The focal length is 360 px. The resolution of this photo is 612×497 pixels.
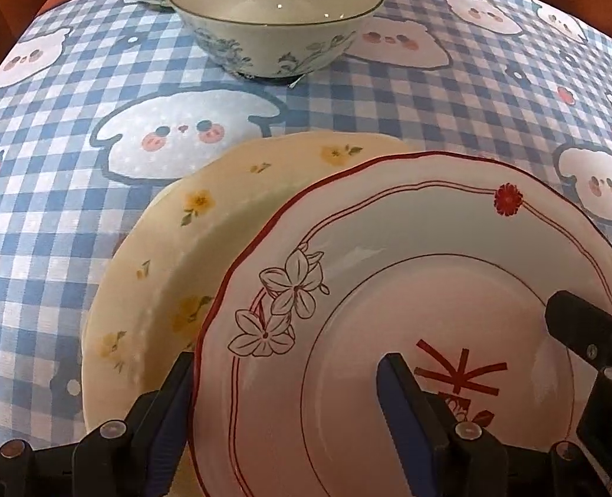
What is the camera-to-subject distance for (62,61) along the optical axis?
0.227 meters

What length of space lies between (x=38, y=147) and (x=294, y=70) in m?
0.179

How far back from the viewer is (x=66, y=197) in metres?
0.180

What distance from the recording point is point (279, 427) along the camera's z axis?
0.335ft

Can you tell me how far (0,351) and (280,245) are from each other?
174mm

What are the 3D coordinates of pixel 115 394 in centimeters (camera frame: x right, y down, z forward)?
(-6.7, 5.1, 10.9)

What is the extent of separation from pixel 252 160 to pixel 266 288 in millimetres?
62

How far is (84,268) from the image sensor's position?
0.166m

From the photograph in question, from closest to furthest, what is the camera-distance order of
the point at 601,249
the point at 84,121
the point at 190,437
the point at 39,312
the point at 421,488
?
1. the point at 421,488
2. the point at 190,437
3. the point at 601,249
4. the point at 39,312
5. the point at 84,121

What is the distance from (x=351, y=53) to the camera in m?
0.243

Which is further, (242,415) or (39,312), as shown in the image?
(39,312)

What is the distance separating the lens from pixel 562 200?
0.120 m

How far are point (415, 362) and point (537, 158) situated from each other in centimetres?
20.1

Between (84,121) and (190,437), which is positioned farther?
(84,121)

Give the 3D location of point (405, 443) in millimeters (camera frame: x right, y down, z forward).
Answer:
(26, 50, 81)

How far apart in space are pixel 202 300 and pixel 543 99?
32.2 centimetres

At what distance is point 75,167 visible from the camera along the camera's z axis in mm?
188

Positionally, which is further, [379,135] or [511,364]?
[379,135]

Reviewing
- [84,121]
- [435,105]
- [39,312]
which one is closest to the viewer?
[39,312]

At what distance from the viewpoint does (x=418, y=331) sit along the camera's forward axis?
0.125m

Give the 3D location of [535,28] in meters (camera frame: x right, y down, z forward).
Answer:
(0.283, -0.272, 0.318)

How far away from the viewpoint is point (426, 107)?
0.749 ft

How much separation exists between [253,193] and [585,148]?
11.51 inches
